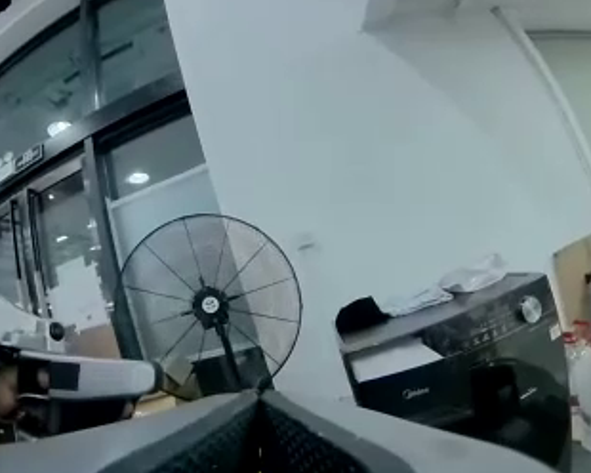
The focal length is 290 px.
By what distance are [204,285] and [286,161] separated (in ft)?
2.586

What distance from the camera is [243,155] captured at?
1559mm

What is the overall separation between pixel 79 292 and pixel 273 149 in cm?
176.8

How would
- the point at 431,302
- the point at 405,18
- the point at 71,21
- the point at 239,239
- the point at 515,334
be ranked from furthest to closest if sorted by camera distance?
the point at 71,21
the point at 405,18
the point at 239,239
the point at 431,302
the point at 515,334

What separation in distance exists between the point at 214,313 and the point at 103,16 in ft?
11.451

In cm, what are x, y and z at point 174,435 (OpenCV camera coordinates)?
(-3.0, 5.1, 6.0)

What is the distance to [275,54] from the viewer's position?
5.431ft

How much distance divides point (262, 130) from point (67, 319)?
199.6 cm

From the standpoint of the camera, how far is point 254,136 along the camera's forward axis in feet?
5.164

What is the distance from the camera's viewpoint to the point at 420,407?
470 mm

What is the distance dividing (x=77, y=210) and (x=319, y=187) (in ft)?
6.189

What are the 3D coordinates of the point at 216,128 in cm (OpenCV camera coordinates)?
(-44.8, -63.4, 158.7)

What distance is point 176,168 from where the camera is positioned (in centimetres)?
198.3

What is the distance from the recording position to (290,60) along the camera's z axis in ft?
5.398

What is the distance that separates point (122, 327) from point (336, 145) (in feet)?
5.837

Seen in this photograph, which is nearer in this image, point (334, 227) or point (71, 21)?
point (334, 227)

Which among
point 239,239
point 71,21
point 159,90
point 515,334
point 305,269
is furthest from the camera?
point 71,21

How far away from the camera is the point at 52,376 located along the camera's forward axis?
0.139 metres

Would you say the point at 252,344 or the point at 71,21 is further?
the point at 71,21

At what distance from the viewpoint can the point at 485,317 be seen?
63.8 centimetres

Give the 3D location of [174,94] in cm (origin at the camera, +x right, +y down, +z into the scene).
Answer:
(-87.7, -107.9, 192.8)

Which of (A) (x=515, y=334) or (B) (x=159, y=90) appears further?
(B) (x=159, y=90)

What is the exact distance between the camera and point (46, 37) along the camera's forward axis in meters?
2.308
